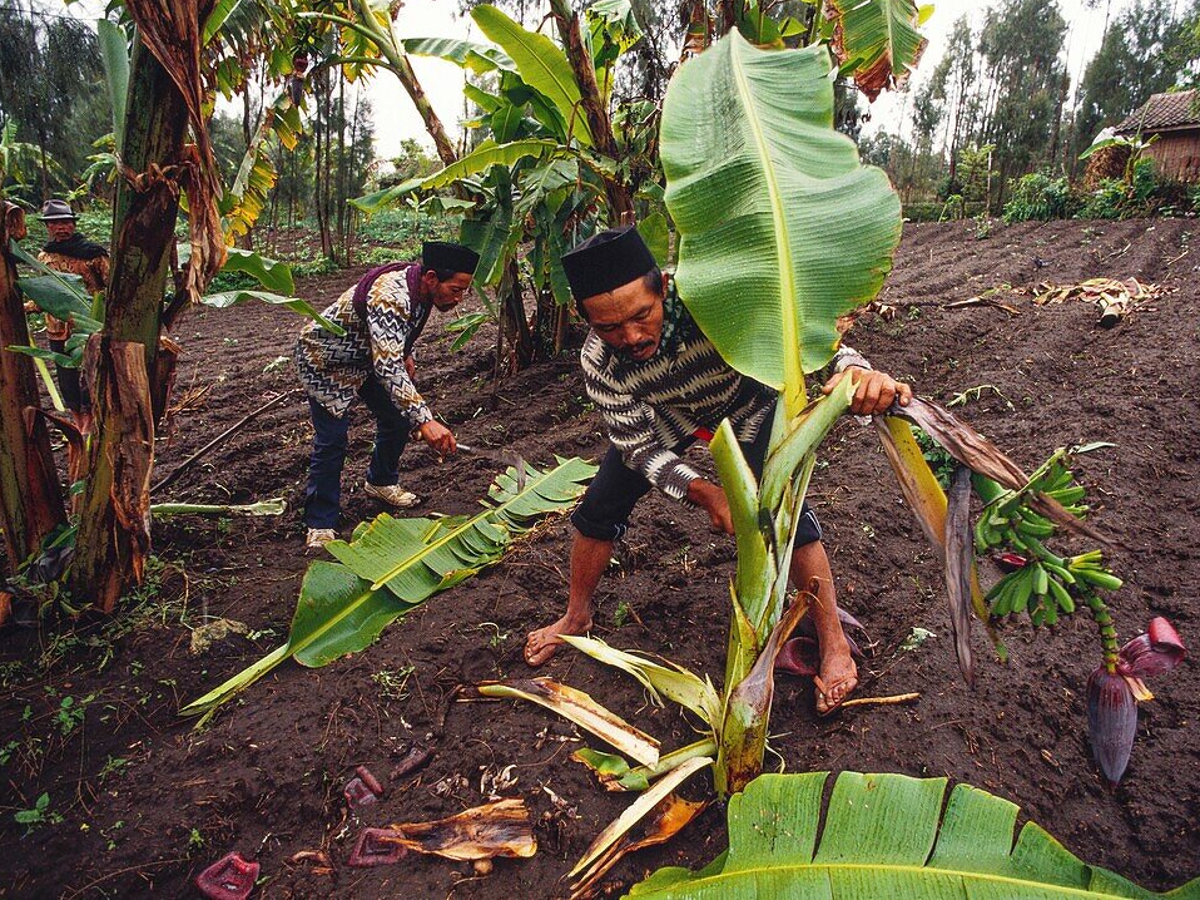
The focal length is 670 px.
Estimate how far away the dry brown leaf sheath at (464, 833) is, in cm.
175.5
